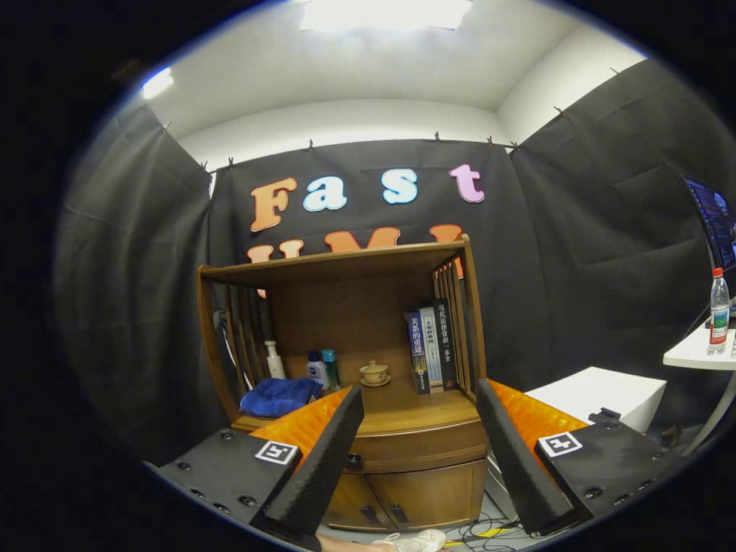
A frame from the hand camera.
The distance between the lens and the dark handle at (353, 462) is 0.378 m.
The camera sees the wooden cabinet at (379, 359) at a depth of 0.787 m.
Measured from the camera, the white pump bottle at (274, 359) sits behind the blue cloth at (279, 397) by 0.176 m.
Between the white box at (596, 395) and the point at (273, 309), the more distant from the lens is the point at (273, 309).
